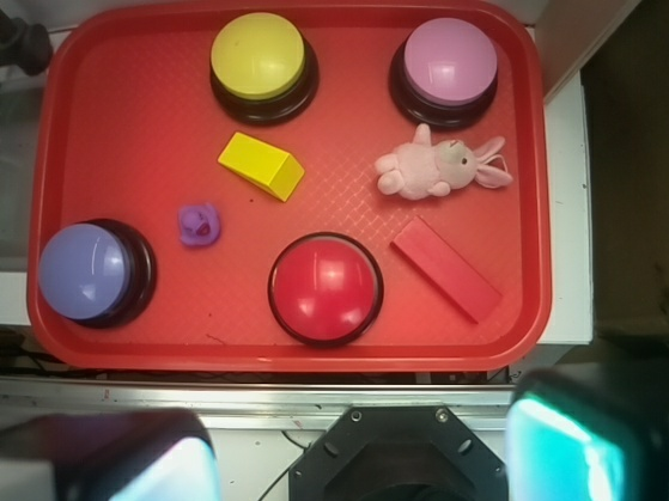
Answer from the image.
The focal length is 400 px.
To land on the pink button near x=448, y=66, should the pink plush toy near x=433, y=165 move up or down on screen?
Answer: up
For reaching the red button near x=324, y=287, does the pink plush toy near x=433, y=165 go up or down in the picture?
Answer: down
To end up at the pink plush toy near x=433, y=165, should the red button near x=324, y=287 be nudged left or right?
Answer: right
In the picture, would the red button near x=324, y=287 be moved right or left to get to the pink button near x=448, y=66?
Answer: right
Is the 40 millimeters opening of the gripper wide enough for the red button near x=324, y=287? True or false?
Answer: false
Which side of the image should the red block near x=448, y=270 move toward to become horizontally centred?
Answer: left
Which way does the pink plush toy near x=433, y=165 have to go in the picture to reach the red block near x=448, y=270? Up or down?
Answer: down
